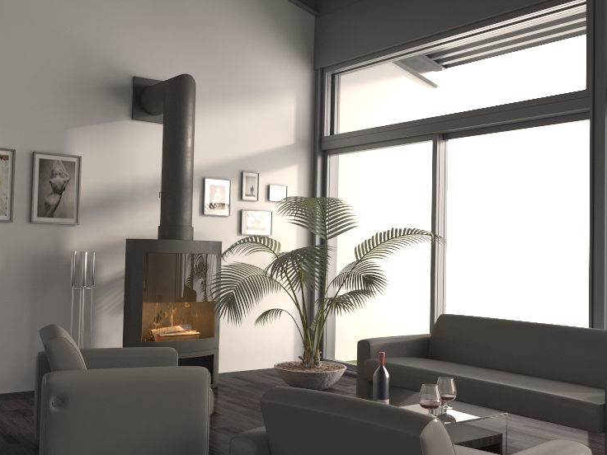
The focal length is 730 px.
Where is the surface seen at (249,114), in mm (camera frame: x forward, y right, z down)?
(7157, -530, -1113)

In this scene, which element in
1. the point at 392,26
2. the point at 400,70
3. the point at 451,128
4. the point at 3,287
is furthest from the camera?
the point at 400,70

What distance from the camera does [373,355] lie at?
526 cm

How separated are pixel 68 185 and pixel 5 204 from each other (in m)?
0.53

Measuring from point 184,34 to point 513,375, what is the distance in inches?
166

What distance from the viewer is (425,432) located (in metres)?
2.02

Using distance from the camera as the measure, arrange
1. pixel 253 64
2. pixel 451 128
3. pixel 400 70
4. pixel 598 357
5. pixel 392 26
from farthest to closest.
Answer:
pixel 400 70, pixel 253 64, pixel 392 26, pixel 451 128, pixel 598 357

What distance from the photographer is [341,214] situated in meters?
6.31

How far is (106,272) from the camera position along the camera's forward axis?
20.5 feet

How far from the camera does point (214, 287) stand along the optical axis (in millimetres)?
5775

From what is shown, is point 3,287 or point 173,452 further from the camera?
point 3,287

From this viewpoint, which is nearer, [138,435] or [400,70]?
[138,435]

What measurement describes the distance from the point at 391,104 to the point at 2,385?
500cm

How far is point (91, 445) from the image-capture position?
11.8 feet

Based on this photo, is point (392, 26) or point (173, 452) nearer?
point (173, 452)

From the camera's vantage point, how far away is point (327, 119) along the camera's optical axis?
24.8 feet

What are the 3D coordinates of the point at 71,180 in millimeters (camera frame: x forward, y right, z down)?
(6067, -1931, -388)

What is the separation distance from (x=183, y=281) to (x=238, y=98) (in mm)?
2099

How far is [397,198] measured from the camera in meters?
8.36

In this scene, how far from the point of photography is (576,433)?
191 inches

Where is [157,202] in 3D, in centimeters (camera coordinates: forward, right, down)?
(655, -131, -23)

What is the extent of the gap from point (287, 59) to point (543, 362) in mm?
4105

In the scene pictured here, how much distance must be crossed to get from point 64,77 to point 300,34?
8.44 ft
